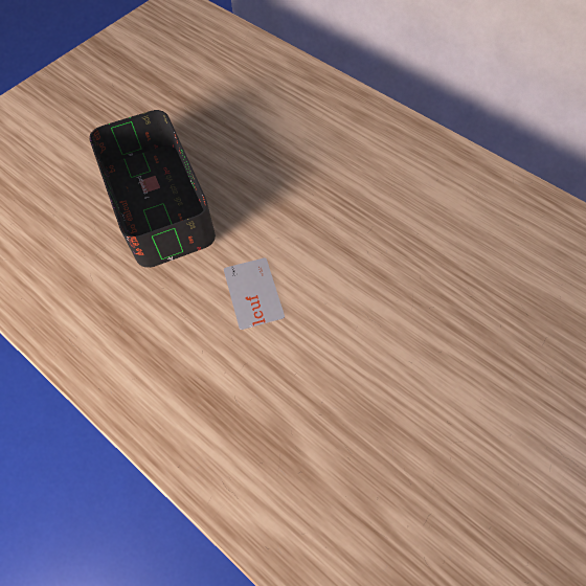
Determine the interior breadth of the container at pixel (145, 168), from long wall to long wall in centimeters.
9.9 cm

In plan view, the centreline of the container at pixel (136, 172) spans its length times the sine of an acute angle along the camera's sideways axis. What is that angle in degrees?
22°

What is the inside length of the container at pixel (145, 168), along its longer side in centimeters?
18.2 cm

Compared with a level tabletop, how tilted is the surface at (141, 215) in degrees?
0°

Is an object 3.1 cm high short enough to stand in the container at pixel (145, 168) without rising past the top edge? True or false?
true

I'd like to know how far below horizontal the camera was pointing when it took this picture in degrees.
62°

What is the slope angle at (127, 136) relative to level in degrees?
90°

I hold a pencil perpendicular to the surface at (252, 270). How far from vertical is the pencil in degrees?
0°

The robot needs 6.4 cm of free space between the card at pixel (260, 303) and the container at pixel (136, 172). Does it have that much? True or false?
false

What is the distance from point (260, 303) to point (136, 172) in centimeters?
26.6 cm

